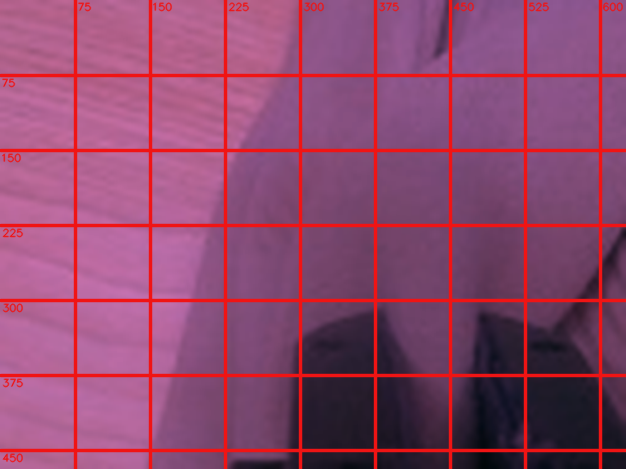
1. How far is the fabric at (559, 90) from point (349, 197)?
Somewhere around 2.2 cm.
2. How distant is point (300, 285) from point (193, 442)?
Roughly 2.9 cm in a straight line.
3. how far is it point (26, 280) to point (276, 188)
About 5.7 cm.
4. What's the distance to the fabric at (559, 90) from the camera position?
Roughly 10.0 cm.
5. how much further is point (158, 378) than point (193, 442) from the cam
Point (158, 378) sits 2.4 cm further back.
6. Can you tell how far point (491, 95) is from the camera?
That's 10.1 cm.
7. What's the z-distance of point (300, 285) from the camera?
Depth: 9.8 cm.
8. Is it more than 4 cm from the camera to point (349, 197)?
yes
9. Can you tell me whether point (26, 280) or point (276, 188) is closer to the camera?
Point (276, 188) is closer to the camera.
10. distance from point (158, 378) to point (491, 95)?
Close to 6.3 cm.
